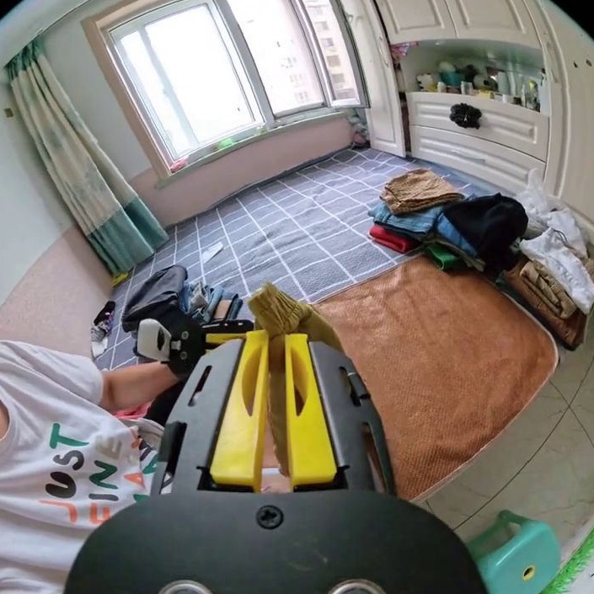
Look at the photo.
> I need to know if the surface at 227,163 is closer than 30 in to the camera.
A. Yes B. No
B.
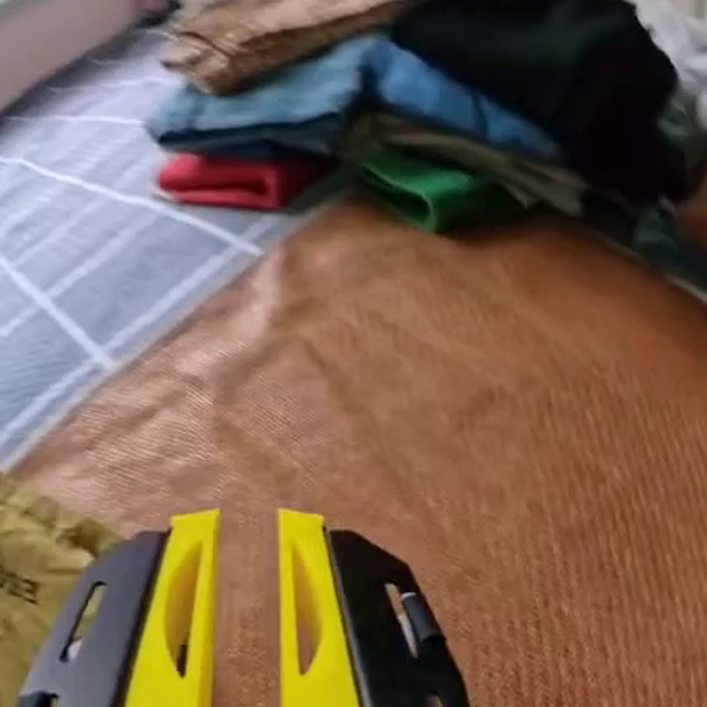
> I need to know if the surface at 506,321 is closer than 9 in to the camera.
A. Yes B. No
B.
